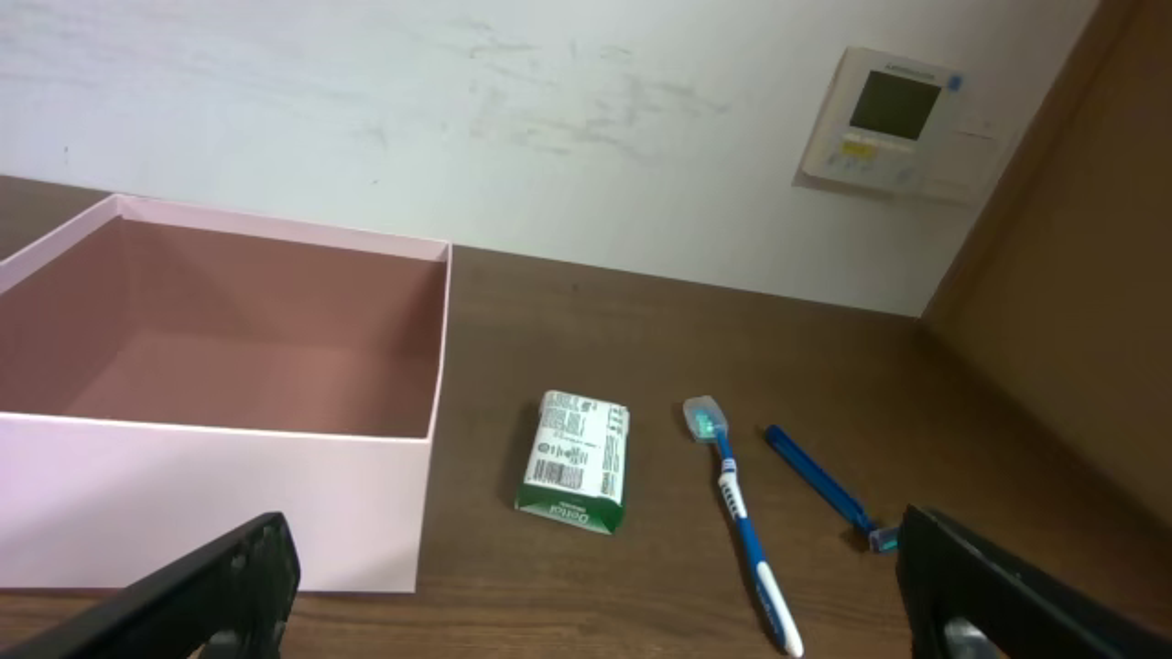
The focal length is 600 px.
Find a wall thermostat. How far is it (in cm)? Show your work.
Position in the image: (892, 101)
Edge pixels: (868, 185), (900, 58)
Size in pixels = sqrt((900 - 868)**2 + (185 - 58)**2) = 131 px
Actual size ~ 12.3 cm
Depth = focal length * actual size / size in pixels = 600 * 12.3 / 131 = 56.3 cm
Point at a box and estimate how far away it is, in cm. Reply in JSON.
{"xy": [222, 337], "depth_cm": 39.5}
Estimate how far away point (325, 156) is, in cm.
55.9
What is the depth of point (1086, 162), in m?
0.56
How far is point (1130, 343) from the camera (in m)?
0.51
